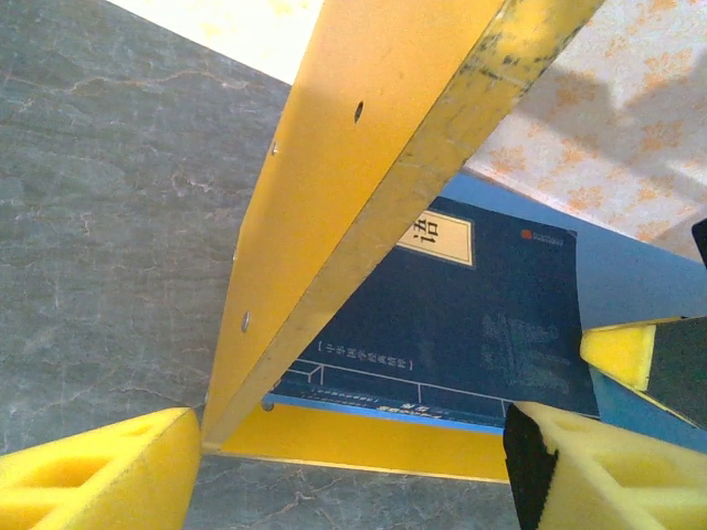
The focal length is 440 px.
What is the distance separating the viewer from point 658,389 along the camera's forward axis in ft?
0.690

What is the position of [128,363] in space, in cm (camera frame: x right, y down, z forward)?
(-15.7, 7.0, 30.9)

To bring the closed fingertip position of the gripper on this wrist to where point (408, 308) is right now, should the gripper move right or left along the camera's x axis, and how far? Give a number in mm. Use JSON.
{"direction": "right", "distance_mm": 30}

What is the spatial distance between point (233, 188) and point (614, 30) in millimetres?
444

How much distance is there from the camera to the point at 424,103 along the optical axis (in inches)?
2.97

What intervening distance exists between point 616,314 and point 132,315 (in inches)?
13.76

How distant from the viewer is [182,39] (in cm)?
52.1

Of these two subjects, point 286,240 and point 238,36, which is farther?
point 238,36

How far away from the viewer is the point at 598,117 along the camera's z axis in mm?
551

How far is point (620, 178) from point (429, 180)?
2.168 ft

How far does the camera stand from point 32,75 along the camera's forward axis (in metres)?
0.404

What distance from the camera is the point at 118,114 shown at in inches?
16.61

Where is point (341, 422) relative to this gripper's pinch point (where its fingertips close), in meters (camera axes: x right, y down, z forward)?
(-0.006, 0.088, 0.246)

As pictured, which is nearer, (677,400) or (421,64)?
(421,64)

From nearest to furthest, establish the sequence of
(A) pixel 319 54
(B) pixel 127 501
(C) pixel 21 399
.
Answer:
(B) pixel 127 501
(A) pixel 319 54
(C) pixel 21 399

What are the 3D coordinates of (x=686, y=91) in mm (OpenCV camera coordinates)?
(402, -208, 511)

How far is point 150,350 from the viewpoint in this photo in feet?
1.050

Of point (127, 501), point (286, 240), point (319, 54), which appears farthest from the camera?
point (319, 54)

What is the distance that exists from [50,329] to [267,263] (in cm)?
20.5

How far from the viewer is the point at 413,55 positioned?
0.283ft

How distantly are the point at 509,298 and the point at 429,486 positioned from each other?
19.0cm

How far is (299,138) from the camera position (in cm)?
19.7

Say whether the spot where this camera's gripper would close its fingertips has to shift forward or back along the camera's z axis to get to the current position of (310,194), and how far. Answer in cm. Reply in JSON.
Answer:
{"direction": "forward", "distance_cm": 5.2}

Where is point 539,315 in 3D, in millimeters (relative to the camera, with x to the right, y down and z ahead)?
(115, 30, 260)

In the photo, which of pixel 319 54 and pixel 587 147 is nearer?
pixel 319 54

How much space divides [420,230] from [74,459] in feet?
0.686

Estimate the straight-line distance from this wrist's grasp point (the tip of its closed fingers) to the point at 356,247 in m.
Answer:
0.041
